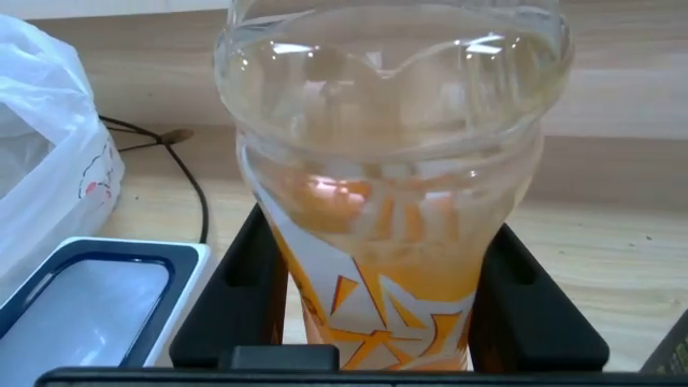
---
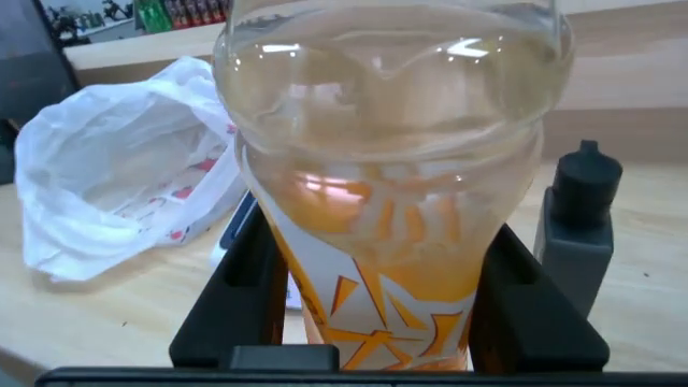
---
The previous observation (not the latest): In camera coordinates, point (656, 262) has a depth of 24 cm.
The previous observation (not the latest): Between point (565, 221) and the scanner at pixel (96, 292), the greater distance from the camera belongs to point (565, 221).
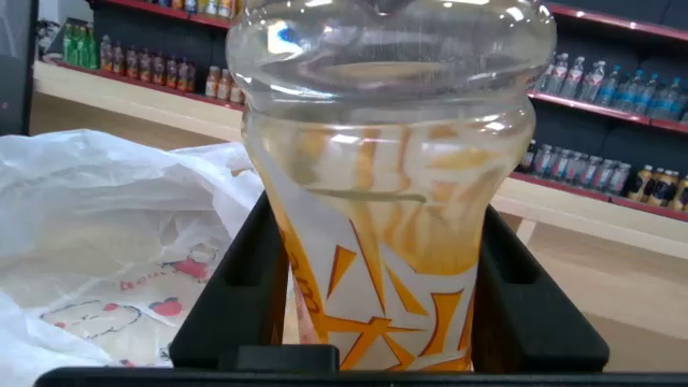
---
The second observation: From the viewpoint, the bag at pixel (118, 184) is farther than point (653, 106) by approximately 14 cm.
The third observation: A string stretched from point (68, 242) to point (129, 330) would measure 17 cm.
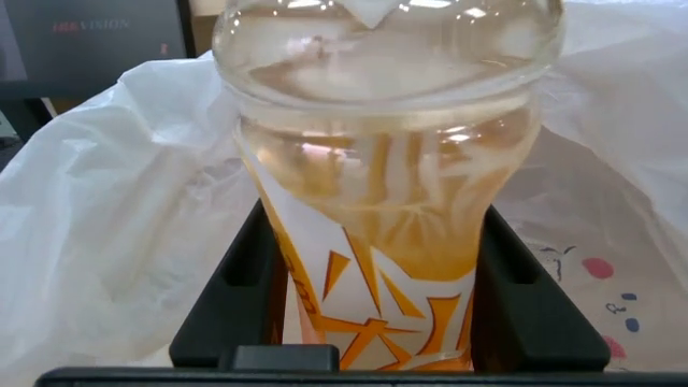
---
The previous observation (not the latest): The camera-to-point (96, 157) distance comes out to 38 cm.
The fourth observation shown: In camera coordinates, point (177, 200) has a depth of 14 cm.
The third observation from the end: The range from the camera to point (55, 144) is 51 cm.
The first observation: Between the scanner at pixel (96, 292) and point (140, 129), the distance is 37 cm.
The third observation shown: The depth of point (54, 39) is 175 cm.
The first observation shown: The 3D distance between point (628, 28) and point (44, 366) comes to 47 cm.
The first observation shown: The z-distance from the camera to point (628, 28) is 31 cm.
